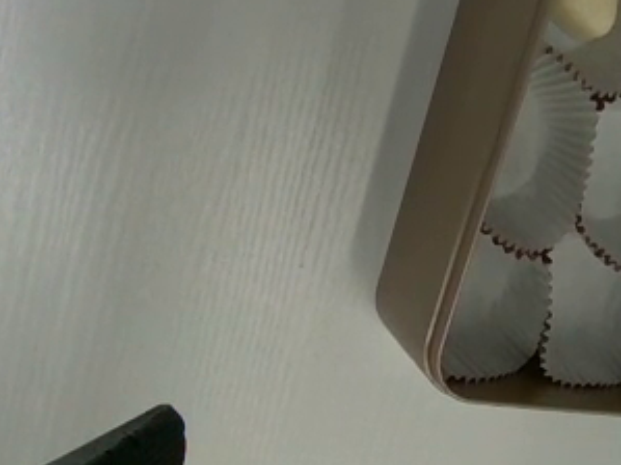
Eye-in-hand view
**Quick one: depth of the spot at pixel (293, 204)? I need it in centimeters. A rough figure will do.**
31 centimeters

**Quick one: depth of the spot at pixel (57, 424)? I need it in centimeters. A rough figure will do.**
31 centimeters

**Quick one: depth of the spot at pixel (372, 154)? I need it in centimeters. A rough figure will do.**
31 centimeters

